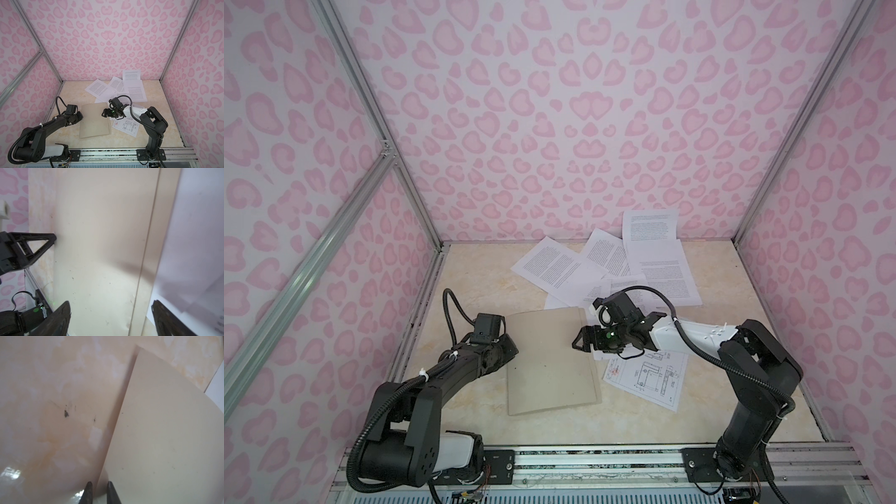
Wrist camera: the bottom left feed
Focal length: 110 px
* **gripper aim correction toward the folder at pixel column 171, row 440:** Right 8.7 cm / up 2.0 cm
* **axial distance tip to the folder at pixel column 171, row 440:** 4.3 cm
